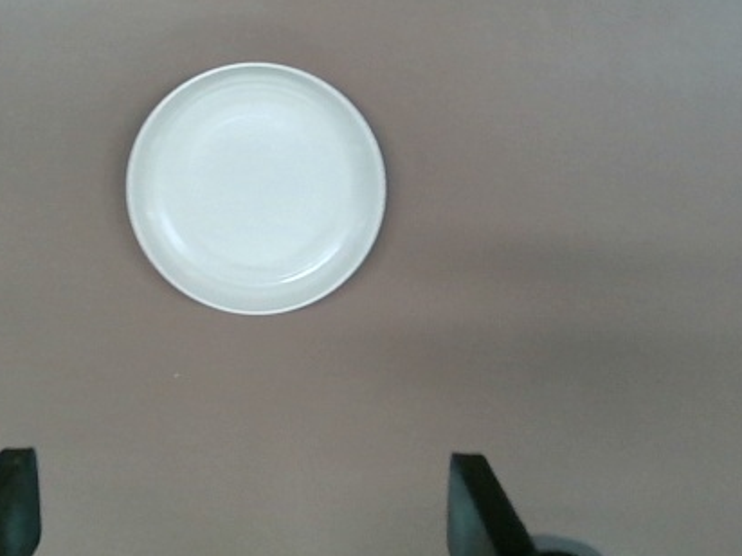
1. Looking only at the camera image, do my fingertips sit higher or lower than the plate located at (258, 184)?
Lower.
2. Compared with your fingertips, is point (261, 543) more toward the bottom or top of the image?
Bottom.
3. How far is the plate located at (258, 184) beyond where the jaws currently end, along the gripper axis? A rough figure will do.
Roughly 0.40 m.
